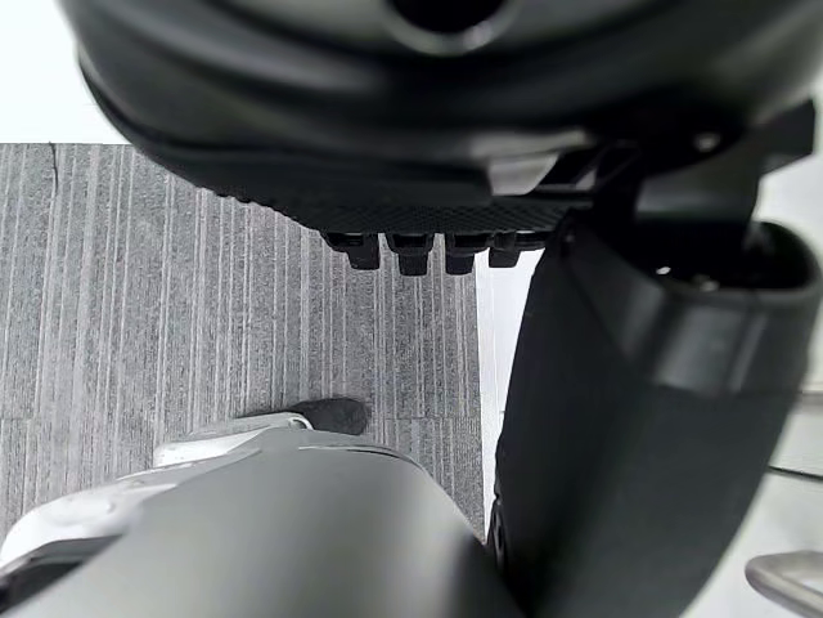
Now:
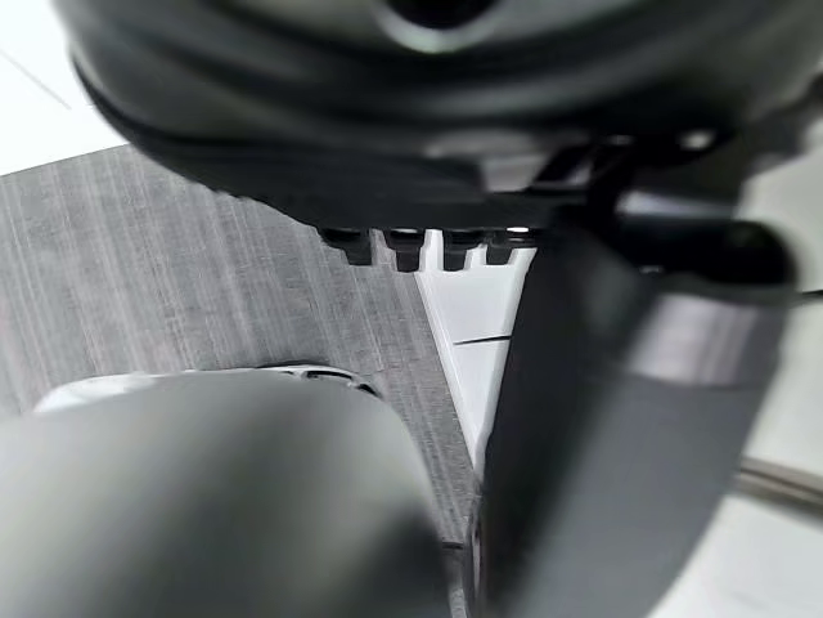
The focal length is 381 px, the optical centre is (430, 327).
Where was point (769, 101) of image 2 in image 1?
on the gripper
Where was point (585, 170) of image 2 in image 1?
on the gripper
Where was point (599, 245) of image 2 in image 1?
on the gripper
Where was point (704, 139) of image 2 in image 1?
moved
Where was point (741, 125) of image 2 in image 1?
on the gripper
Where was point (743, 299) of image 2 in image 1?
on the gripper
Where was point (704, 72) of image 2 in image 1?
on the gripper
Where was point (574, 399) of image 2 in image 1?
on the gripper
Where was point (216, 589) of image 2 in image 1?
out of view
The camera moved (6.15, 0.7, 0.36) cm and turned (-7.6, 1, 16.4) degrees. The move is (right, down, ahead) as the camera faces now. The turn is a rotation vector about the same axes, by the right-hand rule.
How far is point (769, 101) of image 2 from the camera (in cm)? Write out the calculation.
In image 1: it moves with the camera, so can't triangulate
Estimated depth ≈ 4.2 cm
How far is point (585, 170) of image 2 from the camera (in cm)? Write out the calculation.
In image 1: it moves with the camera, so can't triangulate
Estimated depth ≈ 5.1 cm
